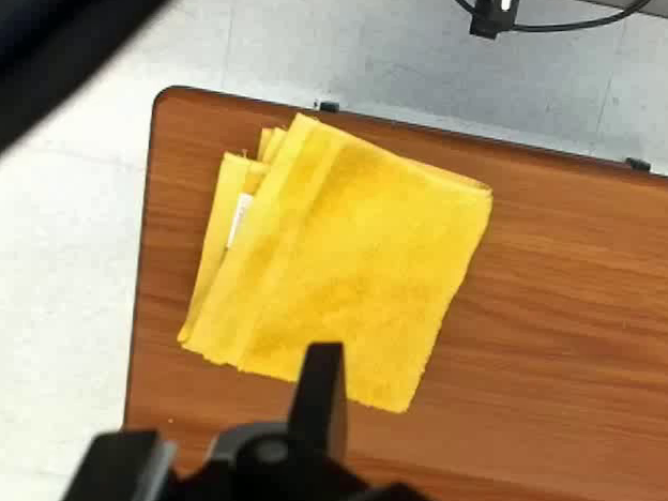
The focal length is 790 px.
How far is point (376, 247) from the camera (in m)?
0.52
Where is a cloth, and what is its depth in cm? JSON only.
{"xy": [351, 255], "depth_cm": 52.1}
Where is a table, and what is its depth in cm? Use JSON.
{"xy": [650, 309], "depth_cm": 55.6}
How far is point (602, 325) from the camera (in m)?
0.56
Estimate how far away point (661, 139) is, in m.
1.20
